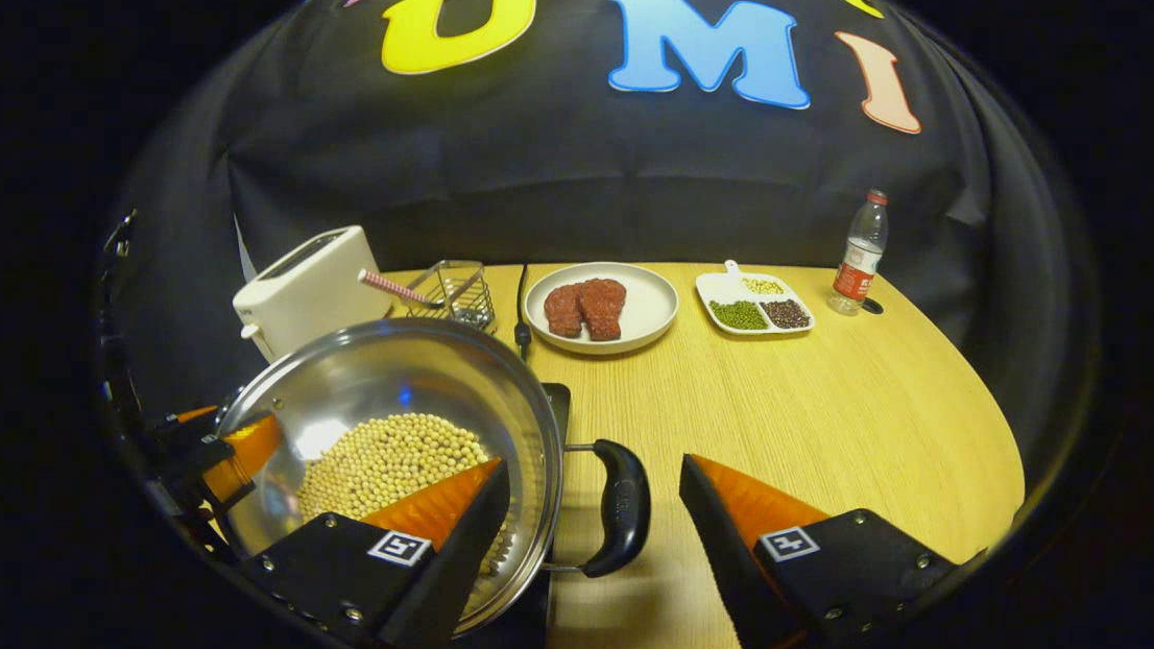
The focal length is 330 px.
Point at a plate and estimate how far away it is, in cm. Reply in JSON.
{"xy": [651, 294], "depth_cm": 47.5}
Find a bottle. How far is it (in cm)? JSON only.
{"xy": [868, 229], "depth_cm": 34.0}
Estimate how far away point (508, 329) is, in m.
0.420
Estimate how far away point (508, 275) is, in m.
0.549
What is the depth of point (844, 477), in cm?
21.4
